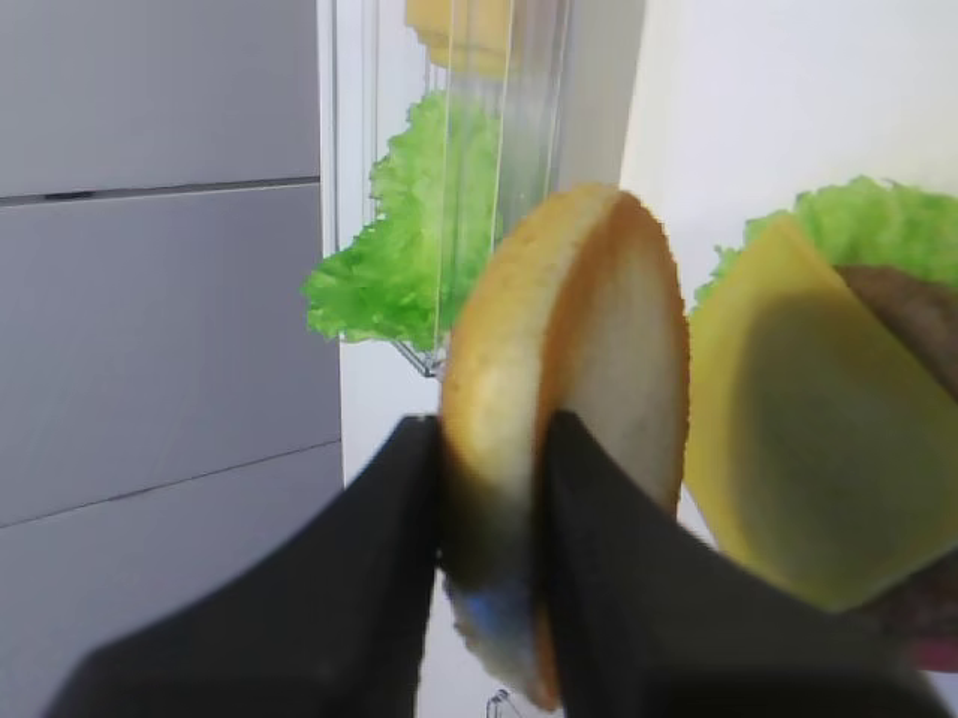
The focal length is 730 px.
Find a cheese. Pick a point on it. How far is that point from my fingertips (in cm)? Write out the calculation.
Where the fingertips would meet: at (487, 494), depth ≈ 12.1 cm
Cheese: at (824, 448), depth ≈ 17.5 cm
Forward = object depth - fingertip depth = 17.5 - 12.1 = 5.4 cm
Right of the fingertips ≈ 8.0 cm
Down from the fingertips ≈ 0.1 cm
Total distance = √(forward² + right² + down²) = √(5.4² + 8.0² + 0.1²) = 9.7 cm
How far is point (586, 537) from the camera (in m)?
0.080
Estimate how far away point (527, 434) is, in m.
0.106
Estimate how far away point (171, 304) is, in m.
0.834
